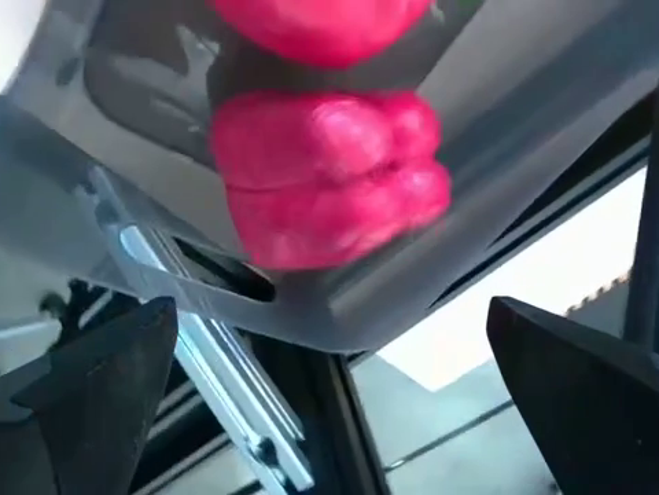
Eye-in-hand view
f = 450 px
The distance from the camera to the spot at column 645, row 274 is 14.1 centimeters.
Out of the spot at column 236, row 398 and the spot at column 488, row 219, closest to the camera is the spot at column 236, row 398.
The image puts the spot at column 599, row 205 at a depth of 25.2 centimeters.
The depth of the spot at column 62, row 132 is 17.4 centimeters.
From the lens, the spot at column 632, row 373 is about 7.0 centimeters away.
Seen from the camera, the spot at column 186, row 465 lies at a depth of 36.1 centimeters.
